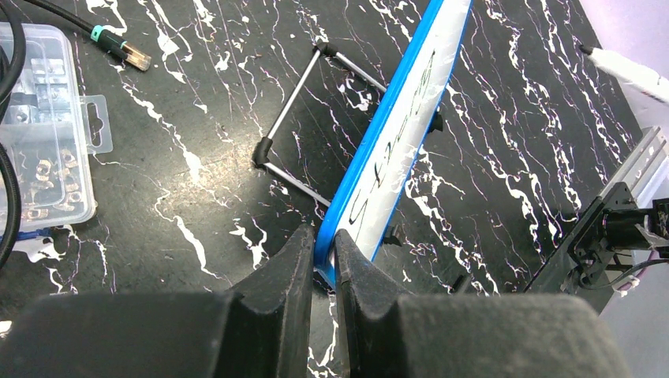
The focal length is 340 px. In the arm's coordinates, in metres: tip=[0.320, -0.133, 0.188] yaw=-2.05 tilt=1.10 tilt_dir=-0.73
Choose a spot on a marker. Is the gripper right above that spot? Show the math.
Marker: at (640, 76)
Spot straight below the gripper: (241, 241)
Error right in the image ~ 0.145 m
Error up in the image ~ 0.078 m
Image right, in the arm's axes = (cos(yaw), sin(yaw)) = (cos(-2.05), sin(-2.05)) = (-0.461, -0.887)
Image up, in the arm's axes = (-sin(yaw), cos(yaw)) = (0.887, -0.461)
Move = error right * image right + error up * image up = 0.145 * (-0.461, -0.887) + 0.078 * (0.887, -0.461) = (0.002, -0.165) m
New position = tip + move = (0.320, -0.133) + (0.002, -0.165) = (0.322, -0.298) m
Length of the move = sqrt(0.002**2 + (-0.165)**2) = 0.165 m
Lined up (within 0.02 m)? 0.165 >= 0.02, so no
